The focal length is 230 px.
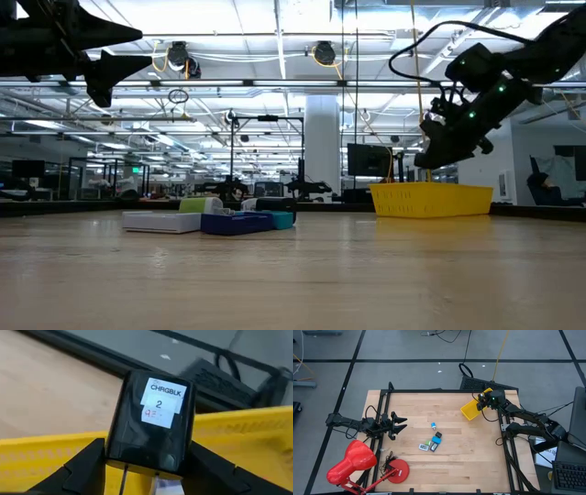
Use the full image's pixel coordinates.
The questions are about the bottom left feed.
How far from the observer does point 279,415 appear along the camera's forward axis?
0.602 feet

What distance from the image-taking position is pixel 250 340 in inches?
66.68

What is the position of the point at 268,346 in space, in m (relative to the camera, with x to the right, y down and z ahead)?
(0.837, -0.460, 1.672)

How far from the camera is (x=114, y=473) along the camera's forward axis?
197 mm

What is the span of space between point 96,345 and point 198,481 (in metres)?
0.222

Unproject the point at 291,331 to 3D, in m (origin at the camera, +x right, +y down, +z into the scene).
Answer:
(1.056, -0.598, 1.784)

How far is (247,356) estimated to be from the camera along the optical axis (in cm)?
160.0

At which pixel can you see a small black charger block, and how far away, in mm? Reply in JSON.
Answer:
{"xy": [151, 424], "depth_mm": 86}

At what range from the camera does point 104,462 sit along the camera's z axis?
0.090 m

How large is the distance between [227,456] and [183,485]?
13.1 cm

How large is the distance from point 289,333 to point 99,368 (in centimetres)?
192.9

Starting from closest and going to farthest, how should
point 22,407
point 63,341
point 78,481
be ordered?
1. point 78,481
2. point 22,407
3. point 63,341

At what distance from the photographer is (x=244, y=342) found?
1.675m

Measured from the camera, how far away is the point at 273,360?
1.596 meters

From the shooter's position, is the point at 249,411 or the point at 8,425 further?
the point at 8,425

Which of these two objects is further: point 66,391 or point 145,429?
point 66,391

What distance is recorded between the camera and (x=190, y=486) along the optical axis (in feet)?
0.294

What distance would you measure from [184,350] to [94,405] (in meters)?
1.461
